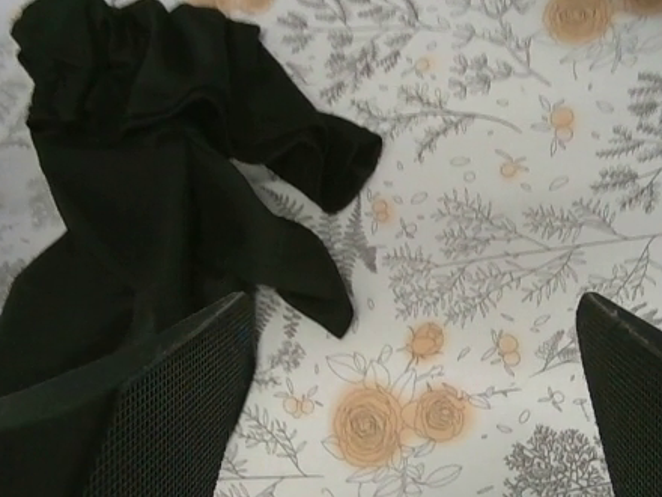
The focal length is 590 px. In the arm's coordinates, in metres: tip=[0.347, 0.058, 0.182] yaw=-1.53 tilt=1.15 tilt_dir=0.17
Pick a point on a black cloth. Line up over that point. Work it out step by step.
Black cloth: at (152, 95)
Where the gripper would land: (509, 348)
Offset right in the picture: about -0.209 m
Offset up in the picture: about 0.155 m
Picture right, in the arm's axes = (cos(yaw), sin(yaw)) = (cos(-1.53), sin(-1.53)) = (0.041, -0.999)
Picture up, in the arm's axes = (-sin(yaw), cos(yaw)) = (0.999, 0.041)
Move = offset right * picture right + offset up * picture up = -0.209 * (0.041, -0.999) + 0.155 * (0.999, 0.041) = (0.146, 0.215) m
Target = tip + move = (0.347, 0.058) + (0.146, 0.215) = (0.493, 0.273) m
Length of the move = sqrt(0.146^2 + 0.215^2) = 0.260 m
Already lined up (within 0.02 m)? 0.260 >= 0.02, so no
